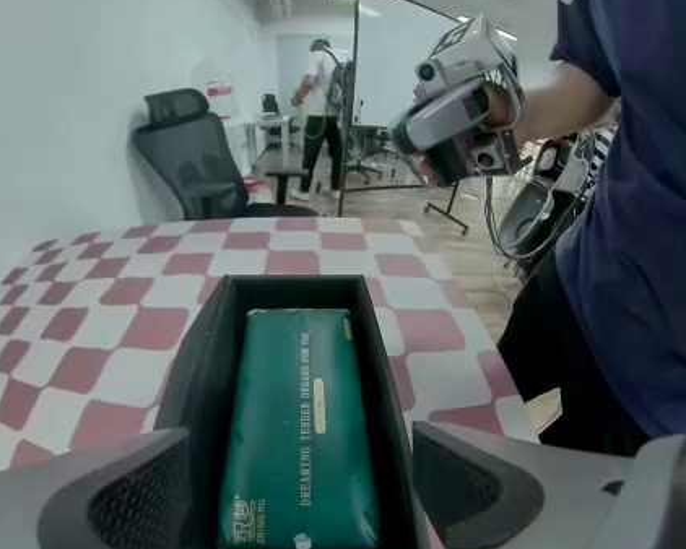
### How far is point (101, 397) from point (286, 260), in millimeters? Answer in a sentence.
The distance is about 311 millimetres.

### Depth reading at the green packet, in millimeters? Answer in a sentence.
It's about 120 millimetres away.

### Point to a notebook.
I can't find the notebook in this picture.

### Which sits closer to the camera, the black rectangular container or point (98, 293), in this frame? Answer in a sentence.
The closer one is the black rectangular container.

